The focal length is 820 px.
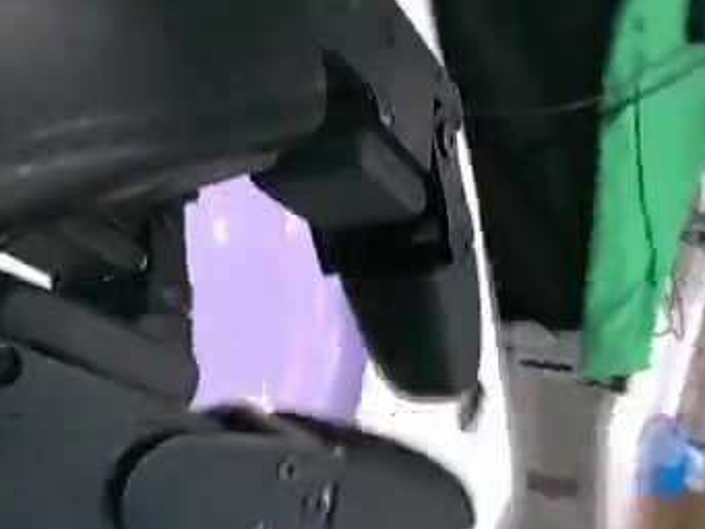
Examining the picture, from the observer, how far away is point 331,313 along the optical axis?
0.467 metres

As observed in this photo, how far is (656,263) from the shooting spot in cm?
93.0

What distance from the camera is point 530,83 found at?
807mm

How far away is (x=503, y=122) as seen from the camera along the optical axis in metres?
0.837

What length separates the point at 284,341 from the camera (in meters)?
0.429

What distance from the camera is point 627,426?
1.123 m

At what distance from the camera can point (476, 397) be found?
2.440ft

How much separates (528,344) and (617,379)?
0.112 m

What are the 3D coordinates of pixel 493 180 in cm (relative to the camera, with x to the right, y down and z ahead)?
(14.8, -8.7, 87.8)

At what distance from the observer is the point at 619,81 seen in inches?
30.65

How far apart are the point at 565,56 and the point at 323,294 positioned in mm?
440

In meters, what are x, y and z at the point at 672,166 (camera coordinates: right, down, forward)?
(0.386, -0.118, 1.005)

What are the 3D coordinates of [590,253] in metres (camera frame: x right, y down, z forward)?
(0.253, -0.011, 0.881)

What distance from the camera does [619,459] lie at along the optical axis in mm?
1108

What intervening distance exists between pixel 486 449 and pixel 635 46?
0.399 m
